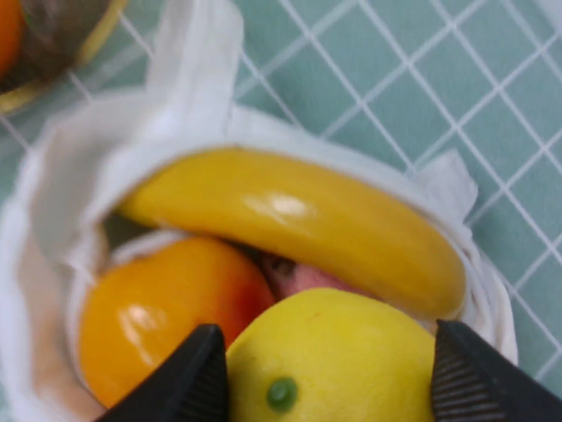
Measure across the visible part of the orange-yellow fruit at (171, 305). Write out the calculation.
Physical size: about 7.1 cm
Endpoints: (78, 355), (252, 264)
Apparent size = sqrt((252 - 78)^2 + (355 - 264)^2) = 196 px
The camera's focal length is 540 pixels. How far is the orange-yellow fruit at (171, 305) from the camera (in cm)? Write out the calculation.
Depth = focal length * physical size / apparent size = 540 * 7.1 / 196 = 19.6 cm
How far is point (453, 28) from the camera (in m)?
0.327
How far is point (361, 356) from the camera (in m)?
0.102
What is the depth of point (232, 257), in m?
0.202
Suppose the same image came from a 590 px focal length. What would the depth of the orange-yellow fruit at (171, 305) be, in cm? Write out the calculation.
Depth = focal length * physical size / apparent size = 590 * 7.1 / 196 = 21.4 cm
